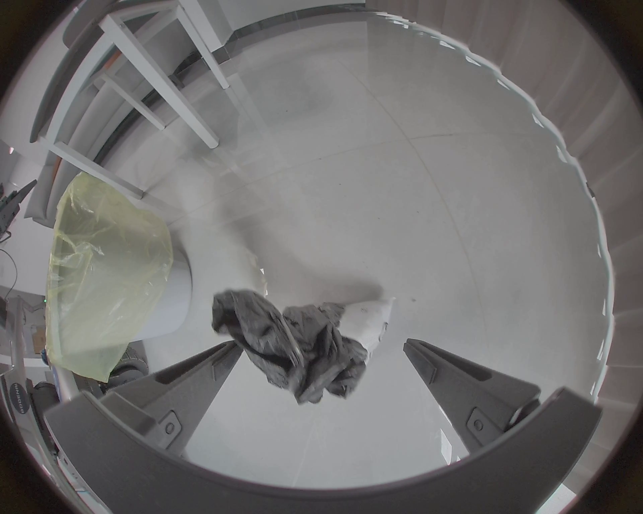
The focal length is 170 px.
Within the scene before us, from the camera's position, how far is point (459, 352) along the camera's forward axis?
0.17 meters
